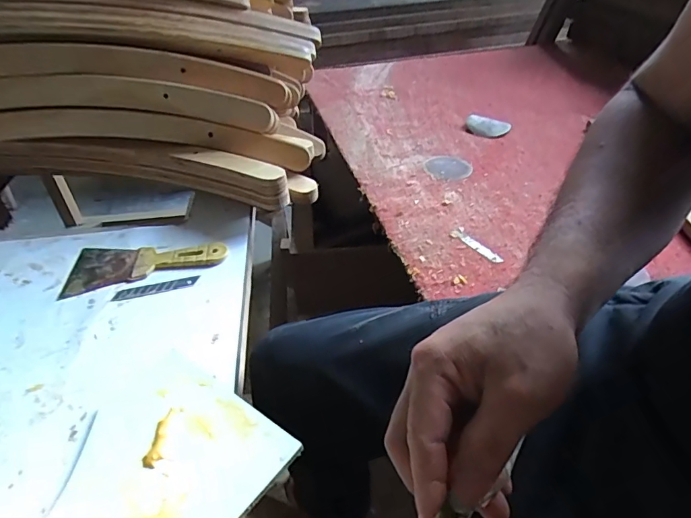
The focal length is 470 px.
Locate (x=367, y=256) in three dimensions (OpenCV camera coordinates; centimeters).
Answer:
(5.0, -0.5, 108.2)

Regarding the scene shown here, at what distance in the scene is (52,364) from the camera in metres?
0.498

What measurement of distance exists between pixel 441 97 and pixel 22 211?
2076 mm

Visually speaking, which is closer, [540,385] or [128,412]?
[540,385]

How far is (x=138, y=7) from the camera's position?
69.9 centimetres

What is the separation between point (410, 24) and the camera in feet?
7.048

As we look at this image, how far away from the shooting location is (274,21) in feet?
2.644

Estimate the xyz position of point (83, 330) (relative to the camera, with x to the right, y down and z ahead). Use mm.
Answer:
(-295, 81, 534)

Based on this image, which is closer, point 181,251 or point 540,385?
point 540,385

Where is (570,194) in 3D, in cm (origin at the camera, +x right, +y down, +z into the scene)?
(15.6, -4.4, 32.7)

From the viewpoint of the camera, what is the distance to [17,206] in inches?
88.40

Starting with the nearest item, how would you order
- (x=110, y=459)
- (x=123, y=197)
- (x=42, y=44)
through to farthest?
(x=110, y=459) < (x=42, y=44) < (x=123, y=197)

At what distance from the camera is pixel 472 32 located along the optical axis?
2219mm

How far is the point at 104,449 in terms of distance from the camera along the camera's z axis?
16.48 inches

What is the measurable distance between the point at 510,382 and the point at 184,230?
541 millimetres

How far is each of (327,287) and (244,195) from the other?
519 millimetres

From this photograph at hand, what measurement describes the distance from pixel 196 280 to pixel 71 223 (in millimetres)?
1276

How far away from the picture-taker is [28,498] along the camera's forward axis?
391 millimetres

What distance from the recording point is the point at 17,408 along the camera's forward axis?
1.506 feet

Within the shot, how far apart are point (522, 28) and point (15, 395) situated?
2.485 meters

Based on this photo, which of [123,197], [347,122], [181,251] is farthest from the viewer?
[123,197]

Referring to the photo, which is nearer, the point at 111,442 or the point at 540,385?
the point at 540,385

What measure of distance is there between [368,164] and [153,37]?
444 millimetres
